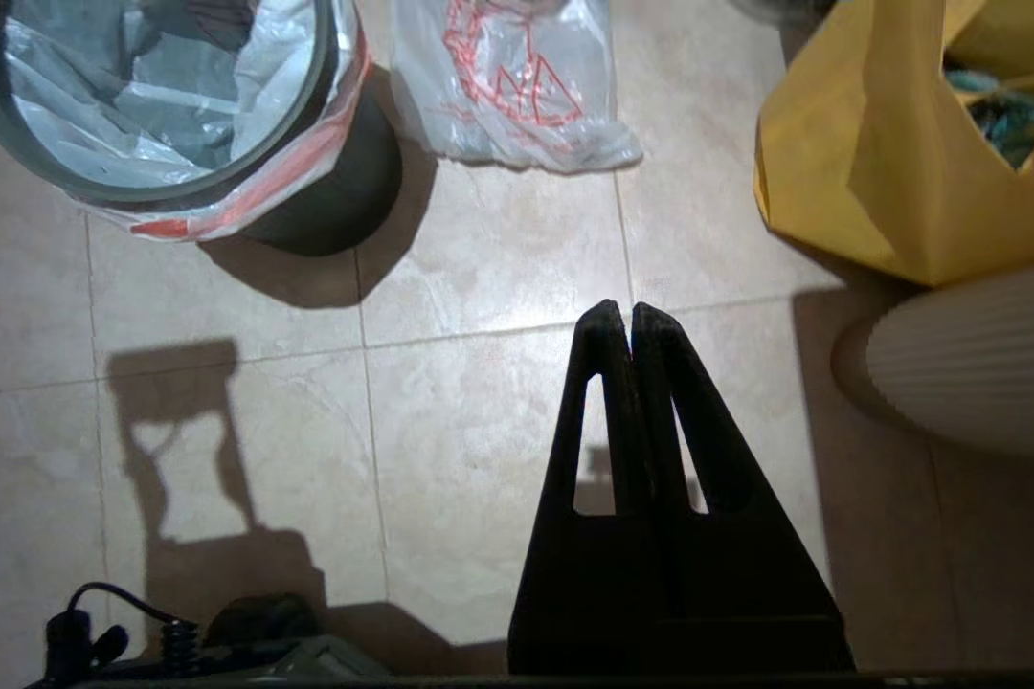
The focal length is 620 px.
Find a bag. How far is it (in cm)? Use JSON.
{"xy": [504, 87], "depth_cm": 62.1}
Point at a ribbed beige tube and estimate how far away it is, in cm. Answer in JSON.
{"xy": [1031, 362], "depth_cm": 39.2}
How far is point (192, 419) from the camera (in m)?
0.686
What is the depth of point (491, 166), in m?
0.705
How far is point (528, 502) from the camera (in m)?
0.678
